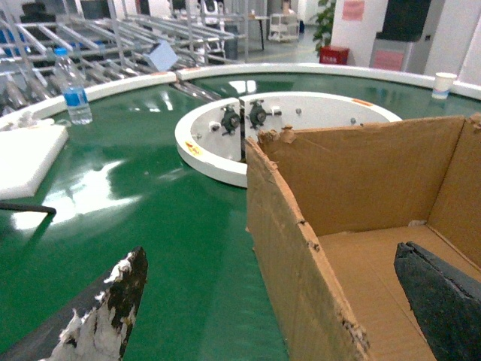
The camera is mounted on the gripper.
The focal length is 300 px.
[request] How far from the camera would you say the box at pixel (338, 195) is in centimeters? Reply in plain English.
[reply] The depth at the box at pixel (338, 195) is 45.4 centimeters.
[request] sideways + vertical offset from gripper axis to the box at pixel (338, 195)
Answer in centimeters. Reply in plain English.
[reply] The sideways and vertical offset from the gripper's axis to the box at pixel (338, 195) is 12.9 centimeters right and 17.1 centimeters down.
